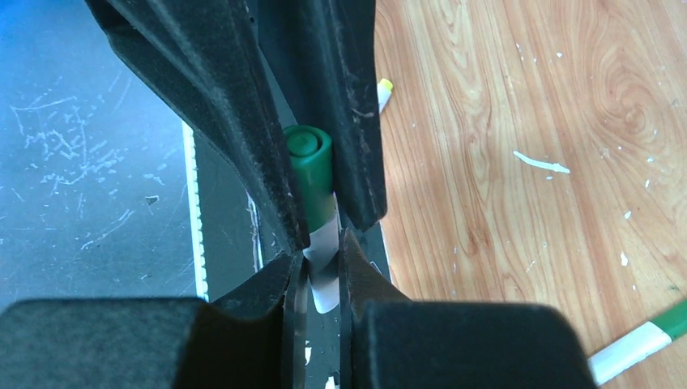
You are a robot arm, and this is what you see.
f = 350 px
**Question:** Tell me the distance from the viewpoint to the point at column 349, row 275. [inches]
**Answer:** 3.7 inches

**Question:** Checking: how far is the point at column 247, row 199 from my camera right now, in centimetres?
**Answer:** 28.6 centimetres

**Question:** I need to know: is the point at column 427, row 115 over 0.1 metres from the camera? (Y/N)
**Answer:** Y

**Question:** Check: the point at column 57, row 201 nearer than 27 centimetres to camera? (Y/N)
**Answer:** N

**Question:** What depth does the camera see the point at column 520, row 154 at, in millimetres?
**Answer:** 225 millimetres

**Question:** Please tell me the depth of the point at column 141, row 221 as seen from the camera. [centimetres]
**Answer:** 32.0 centimetres

